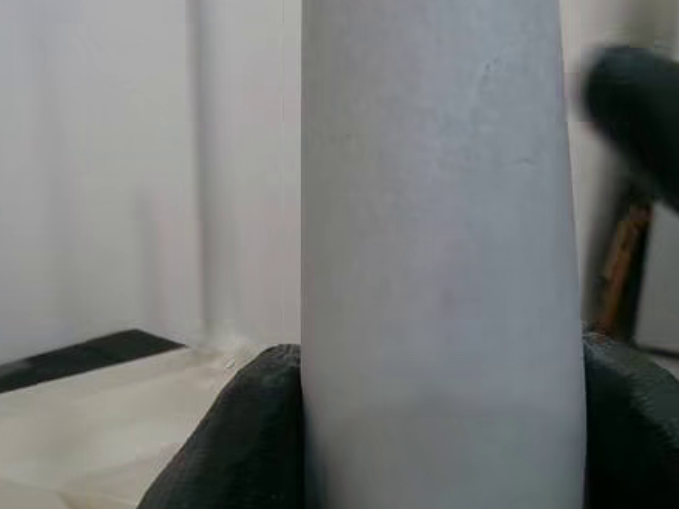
Input: Need depth of the leg located at <437, 295> from the camera.
Output: 6.8 centimeters
Input: How far off is the spot at <540, 173> from whoever took this picture?
Output: 7.3 centimeters
Input: How far is the spot at <493, 34> from where the picture was taken?
Output: 7.2 centimeters
Input: How far is the spot at <315, 227> to the spot at <550, 391>?
Output: 3.4 centimeters
